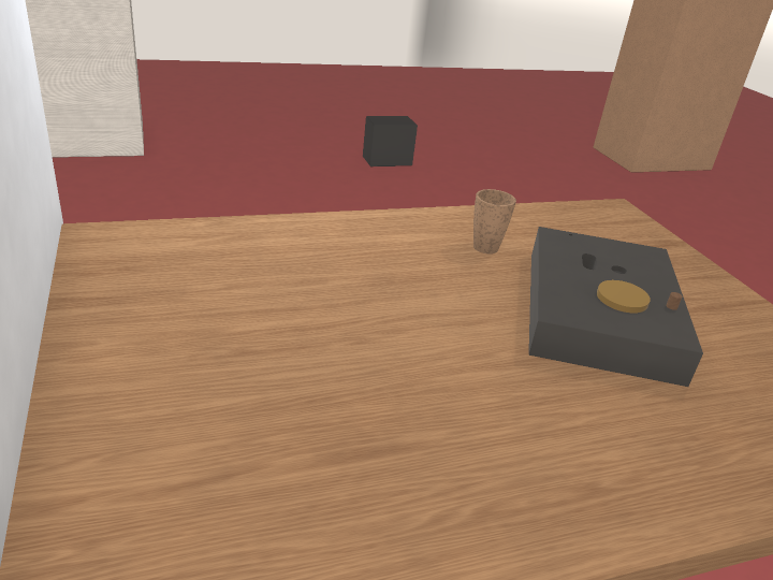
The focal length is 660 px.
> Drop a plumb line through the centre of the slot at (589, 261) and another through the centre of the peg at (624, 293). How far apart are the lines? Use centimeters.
7.8
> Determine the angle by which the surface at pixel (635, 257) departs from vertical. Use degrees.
90
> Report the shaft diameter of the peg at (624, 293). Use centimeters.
5.3
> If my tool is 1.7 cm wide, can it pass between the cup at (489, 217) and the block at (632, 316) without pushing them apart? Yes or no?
yes
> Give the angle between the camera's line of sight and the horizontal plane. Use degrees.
32
